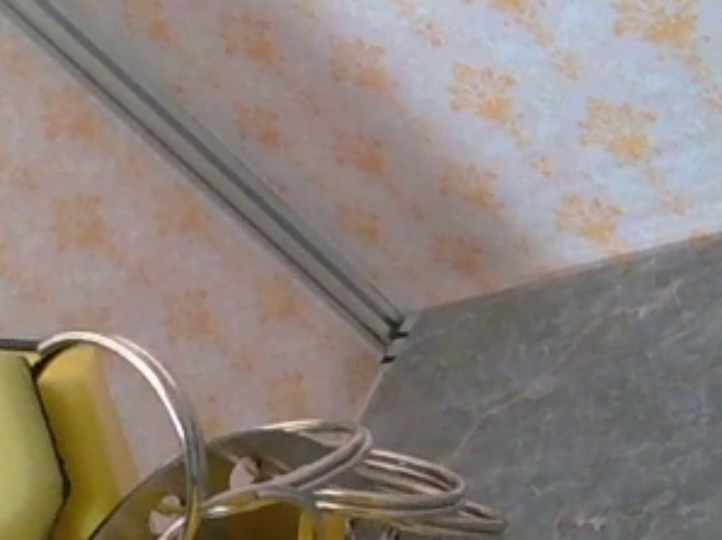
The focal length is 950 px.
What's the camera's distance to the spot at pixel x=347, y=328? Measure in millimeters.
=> Looks like 932 millimeters.
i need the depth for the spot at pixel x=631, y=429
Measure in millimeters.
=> Maybe 571 millimeters.
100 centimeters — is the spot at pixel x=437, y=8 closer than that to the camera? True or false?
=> true
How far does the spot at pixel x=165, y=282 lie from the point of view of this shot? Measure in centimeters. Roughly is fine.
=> 83 centimeters, roughly.
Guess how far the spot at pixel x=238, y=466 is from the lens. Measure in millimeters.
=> About 95 millimeters from the camera.
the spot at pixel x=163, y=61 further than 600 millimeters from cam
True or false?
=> true
